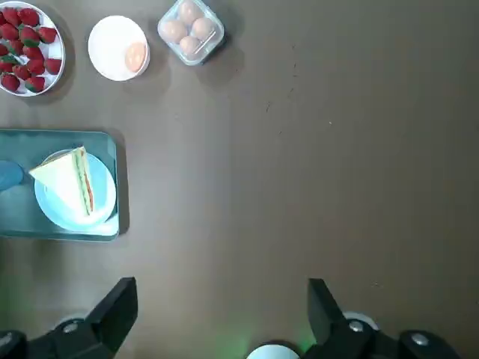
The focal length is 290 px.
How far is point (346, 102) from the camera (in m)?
0.585
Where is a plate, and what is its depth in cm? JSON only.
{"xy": [55, 209], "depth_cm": 64.4}
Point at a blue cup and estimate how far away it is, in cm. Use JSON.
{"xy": [10, 171], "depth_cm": 61.5}
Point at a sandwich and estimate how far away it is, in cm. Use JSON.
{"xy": [63, 173], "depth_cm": 58.1}
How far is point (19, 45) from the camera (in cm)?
59.2
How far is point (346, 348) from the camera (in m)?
0.084
